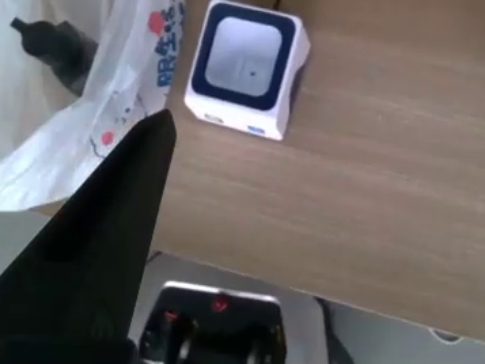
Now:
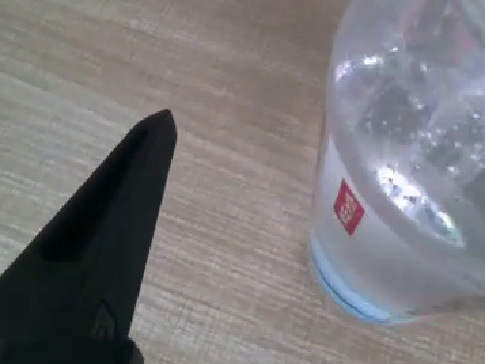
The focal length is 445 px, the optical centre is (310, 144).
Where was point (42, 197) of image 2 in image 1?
[417, 162]
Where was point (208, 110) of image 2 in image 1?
[476, 112]
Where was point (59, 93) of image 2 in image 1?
[405, 113]
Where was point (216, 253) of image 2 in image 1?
out of view
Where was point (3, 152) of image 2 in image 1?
[393, 145]
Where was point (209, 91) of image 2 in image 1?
[473, 101]
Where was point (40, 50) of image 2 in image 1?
[387, 92]
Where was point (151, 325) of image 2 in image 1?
[479, 208]
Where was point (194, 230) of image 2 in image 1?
out of view
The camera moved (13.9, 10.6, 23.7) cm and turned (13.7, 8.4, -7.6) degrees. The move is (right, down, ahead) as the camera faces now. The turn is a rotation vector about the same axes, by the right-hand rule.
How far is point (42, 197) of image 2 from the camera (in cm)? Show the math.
In image 1: (417, 162)
Lens distortion: small
Corrected for the turn = (417, 162) rotated by (-13.7, -8.4, 7.6) degrees = (342, 280)
Shift in x = 342 - 42 = 300 px
Pixels from centre = 342 - 310 = 32 px
Depth = (focal length × move right - pixels from centre × move ahead) / shift = (445 × 13.9 - 32 × 23.7) / 300 = (6185.5 - 758.4) / 300 = 5427.1 / 300 = 18.1 cm
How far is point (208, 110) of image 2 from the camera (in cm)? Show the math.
In image 1: (476, 112)
Lens distortion: small
Corrected for the turn = (476, 112) rotated by (-13.7, -8.4, 7.6) degrees = (403, 236)
Shift in x = 403 - 208 = 195 px
Pixels from centre = 403 - 310 = 93 px
Depth = (focal length × move right - pixels from centre × move ahead) / shift = (445 × 13.9 - 93 × 23.7) / 195 = (6185.5 - 2204.1) / 195 = 3981.4 / 195 = 20.4 cm
